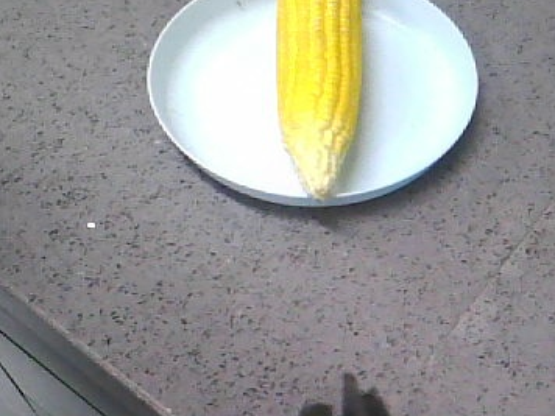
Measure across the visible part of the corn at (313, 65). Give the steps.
Actual span ≈ 4.3 cm
Edges: (278, 65), (360, 65)
Apparent span = 360 - 278 = 82 px
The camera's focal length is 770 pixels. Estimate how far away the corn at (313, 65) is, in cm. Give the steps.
Distance = focal length × actual span / apparent span = 770 × 4.3 / 82 = 40.4 cm
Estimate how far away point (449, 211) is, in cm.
40.3
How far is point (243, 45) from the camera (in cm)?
46.4
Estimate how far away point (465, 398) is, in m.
0.34
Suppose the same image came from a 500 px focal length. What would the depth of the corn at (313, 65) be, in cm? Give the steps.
Distance = focal length × actual span / apparent span = 500 × 4.3 / 82 = 26.2 cm
